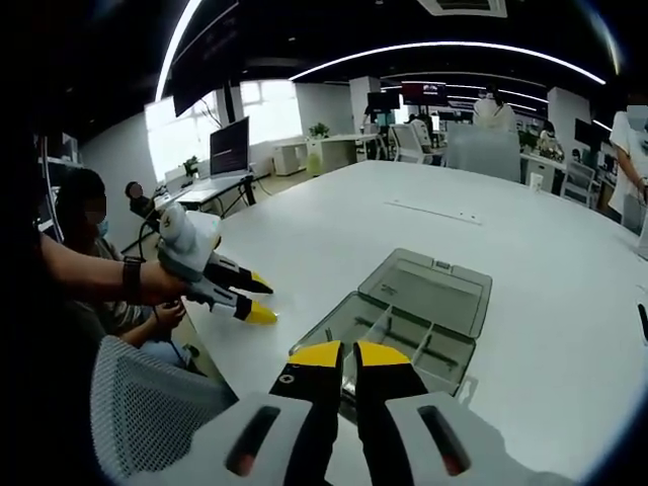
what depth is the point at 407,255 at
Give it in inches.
~12.9 in
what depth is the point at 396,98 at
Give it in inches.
~127.9 in
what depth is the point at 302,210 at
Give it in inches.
~25.5 in
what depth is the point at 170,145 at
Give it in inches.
~110.9 in
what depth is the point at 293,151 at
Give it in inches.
~170.4 in
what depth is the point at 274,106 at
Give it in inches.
~167.1 in
